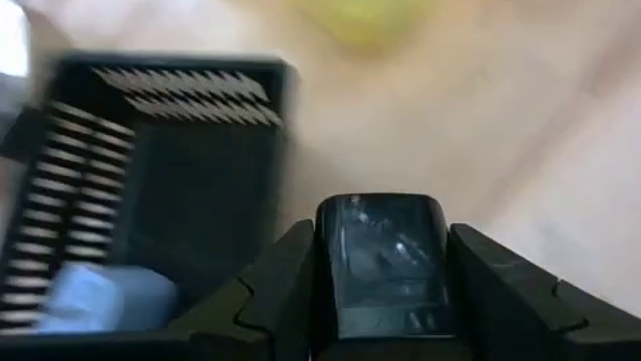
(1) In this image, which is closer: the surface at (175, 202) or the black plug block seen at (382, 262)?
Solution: That would be the black plug block seen at (382, 262).
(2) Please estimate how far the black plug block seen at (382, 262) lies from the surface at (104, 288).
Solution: It's about 14.6 cm.
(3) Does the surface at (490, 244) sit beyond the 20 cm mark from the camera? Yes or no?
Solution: No.
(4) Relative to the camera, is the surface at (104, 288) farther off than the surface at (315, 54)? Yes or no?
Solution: No.
